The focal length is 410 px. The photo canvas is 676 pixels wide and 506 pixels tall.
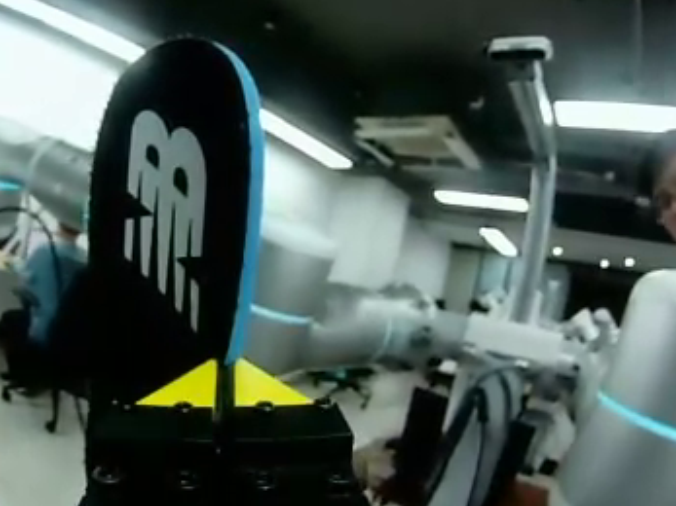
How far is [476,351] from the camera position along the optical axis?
0.633 meters

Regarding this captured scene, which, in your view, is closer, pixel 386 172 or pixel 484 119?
pixel 484 119

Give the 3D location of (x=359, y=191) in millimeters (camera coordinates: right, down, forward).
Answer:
(270, -734, 4978)

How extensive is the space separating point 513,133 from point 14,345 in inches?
181.10

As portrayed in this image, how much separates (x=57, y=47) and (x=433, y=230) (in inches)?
212.47

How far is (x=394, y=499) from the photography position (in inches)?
36.49

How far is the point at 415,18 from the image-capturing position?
110.56 inches

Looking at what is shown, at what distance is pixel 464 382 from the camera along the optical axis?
2.481 feet

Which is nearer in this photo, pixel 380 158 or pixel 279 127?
pixel 279 127

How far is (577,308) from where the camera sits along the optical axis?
5.664 meters

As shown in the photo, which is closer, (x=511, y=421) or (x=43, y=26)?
(x=511, y=421)

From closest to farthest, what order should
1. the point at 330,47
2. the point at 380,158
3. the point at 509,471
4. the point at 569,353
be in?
the point at 569,353 < the point at 509,471 < the point at 330,47 < the point at 380,158

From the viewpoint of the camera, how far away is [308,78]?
3.836m

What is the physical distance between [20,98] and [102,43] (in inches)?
29.62

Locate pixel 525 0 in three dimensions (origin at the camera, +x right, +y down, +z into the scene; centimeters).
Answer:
(142.6, -163.0, 226.2)

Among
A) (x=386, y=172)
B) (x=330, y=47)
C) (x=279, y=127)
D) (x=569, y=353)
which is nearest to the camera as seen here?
(x=569, y=353)

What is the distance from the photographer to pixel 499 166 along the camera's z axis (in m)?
3.952

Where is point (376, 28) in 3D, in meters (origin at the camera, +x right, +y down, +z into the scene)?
(0.412, -1.820, 3.046)

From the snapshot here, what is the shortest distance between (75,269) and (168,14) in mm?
2165

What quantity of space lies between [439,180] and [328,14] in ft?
8.938

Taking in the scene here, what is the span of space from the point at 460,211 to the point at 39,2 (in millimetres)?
5609

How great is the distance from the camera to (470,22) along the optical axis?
8.781 ft

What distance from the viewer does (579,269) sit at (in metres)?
5.706
